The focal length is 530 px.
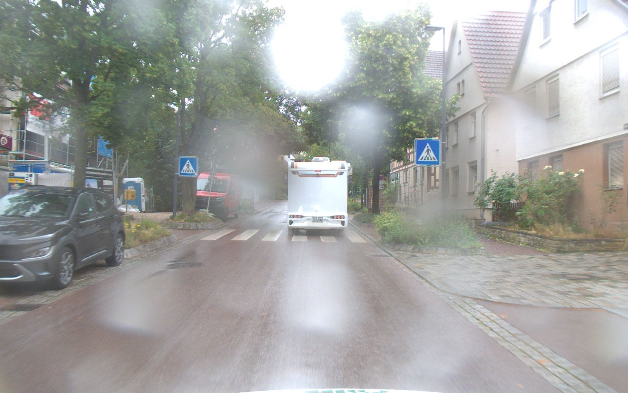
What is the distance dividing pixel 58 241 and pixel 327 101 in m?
18.8

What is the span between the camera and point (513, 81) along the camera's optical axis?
21413 mm

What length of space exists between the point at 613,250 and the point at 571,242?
3.74 ft

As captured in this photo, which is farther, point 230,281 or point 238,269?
point 238,269

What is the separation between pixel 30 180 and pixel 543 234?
716 inches

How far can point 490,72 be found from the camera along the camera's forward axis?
25.1 m

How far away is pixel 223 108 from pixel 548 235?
13537mm

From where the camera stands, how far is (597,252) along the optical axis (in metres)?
13.9

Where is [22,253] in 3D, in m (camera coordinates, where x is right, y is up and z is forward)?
(-4.39, -0.85, 7.81)

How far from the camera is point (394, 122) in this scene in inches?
980

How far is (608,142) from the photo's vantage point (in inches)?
614

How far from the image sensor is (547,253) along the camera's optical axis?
14.0 m

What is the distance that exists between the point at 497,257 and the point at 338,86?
1375cm

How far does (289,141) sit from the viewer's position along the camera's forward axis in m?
36.4

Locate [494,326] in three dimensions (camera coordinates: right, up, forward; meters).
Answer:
(2.15, -1.55, 6.49)

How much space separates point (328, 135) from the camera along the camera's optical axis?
31.7 metres

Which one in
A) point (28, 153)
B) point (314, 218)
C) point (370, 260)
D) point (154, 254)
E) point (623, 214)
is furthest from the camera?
point (28, 153)

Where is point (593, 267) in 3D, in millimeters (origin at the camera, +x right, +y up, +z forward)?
(6033, -1550, 11597)

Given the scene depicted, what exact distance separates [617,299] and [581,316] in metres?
1.59

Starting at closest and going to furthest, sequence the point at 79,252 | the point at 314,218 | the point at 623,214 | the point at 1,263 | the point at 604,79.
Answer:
the point at 1,263 < the point at 79,252 < the point at 623,214 < the point at 604,79 < the point at 314,218

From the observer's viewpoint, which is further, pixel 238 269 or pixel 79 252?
pixel 238 269

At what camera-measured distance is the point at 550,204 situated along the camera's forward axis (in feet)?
51.3

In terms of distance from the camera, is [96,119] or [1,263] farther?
[96,119]
